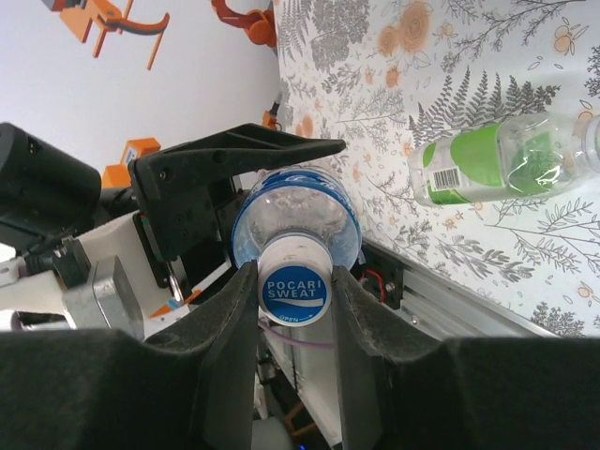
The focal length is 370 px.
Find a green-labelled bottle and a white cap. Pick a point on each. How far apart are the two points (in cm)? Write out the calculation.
Green-labelled bottle: at (530, 155), depth: about 23.5 cm
White cap: at (294, 262), depth: about 13.4 cm
Offset in the image plane: about 16.0 cm
Depth offset = 23.5 - 13.4 = 10.1 cm
Distance = sqrt(offset in the image plane^2 + depth offset^2) = sqrt(16.0^2 + 10.1^2) = 18.9 cm
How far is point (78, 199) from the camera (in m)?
0.243
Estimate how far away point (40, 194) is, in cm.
22.4
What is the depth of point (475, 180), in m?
0.267
